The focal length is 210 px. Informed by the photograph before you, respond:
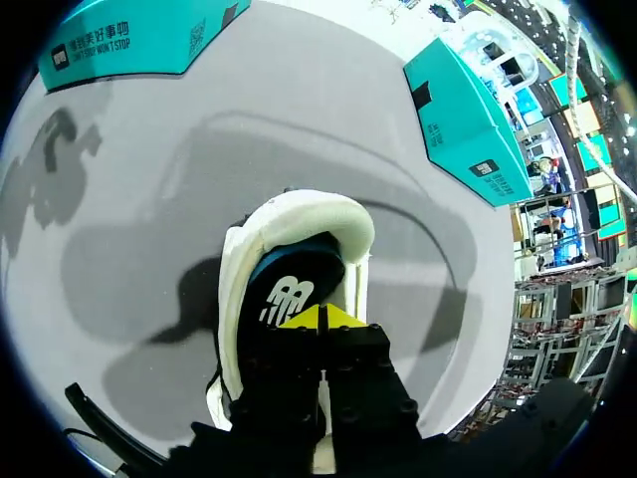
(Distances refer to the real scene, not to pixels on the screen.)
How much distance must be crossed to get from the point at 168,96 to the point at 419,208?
1.196 ft

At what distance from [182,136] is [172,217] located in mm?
83

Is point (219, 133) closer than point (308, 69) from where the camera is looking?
Yes

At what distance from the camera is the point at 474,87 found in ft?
0.73

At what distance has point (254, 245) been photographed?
93mm

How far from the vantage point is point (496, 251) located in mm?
430

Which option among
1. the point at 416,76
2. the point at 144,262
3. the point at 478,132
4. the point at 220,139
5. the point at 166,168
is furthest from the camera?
the point at 416,76

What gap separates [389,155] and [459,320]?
0.31 metres

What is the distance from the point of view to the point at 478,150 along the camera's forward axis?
0.867 ft

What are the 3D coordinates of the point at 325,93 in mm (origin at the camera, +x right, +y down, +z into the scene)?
(4, -190, 251)

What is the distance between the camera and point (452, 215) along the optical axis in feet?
1.08

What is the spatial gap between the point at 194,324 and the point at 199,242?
0.07 meters

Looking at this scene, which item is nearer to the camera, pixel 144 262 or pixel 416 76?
pixel 144 262

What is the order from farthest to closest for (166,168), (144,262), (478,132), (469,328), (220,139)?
(469,328), (478,132), (220,139), (166,168), (144,262)

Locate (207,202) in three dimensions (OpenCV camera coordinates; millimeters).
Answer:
(-102, -24, 166)

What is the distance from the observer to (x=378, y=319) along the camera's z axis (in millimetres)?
223

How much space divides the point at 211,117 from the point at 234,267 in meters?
0.18

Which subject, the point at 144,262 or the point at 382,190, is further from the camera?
the point at 382,190

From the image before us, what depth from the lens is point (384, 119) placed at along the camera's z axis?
0.29 metres

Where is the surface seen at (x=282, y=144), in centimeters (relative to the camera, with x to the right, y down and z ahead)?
(-4.3, -8.9, 20.8)

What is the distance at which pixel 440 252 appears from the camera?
295mm

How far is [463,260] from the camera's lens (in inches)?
12.91

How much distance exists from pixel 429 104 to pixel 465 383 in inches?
24.11
